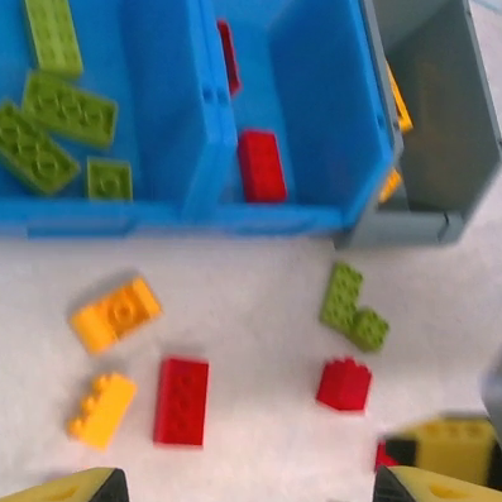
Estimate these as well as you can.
If a tracker's offset is estimated x minus true x (rightward positive), and it put the estimate on the red block at (258, 151) when the truth was the small green brick at (49, 19), is the offset positive or negative?
(1) positive
(2) negative
Answer: 1
If the robot finishes with the red block at (258, 151) and moves on to the red lego at (182, 378), is its sideways motion in the image to the right or left?
(1) left
(2) right
Answer: 1
To drag a selection box from the center of the red lego at (182, 378) to the center of the red block at (258, 151) in top-origin pixel coordinates, would the y displacement be negative or positive?
(1) positive
(2) negative
Answer: 2
For an arm entering from the left edge of the camera's view, which of the small green brick at (49, 19) or the red lego at (182, 378) is first in line?
(1) the small green brick
(2) the red lego
Answer: 1
